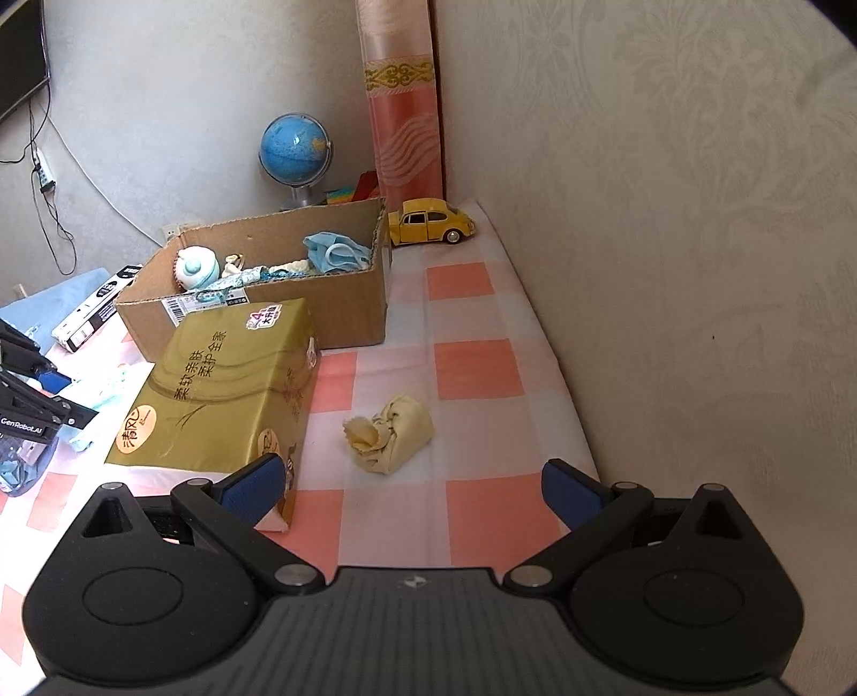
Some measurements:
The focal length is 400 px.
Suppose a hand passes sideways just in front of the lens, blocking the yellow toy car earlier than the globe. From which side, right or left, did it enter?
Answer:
Right.
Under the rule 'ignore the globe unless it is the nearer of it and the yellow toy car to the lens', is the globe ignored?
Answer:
Yes.
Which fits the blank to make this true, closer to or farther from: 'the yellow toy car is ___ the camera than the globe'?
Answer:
Closer to.
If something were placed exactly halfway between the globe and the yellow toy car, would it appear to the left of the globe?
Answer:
No.
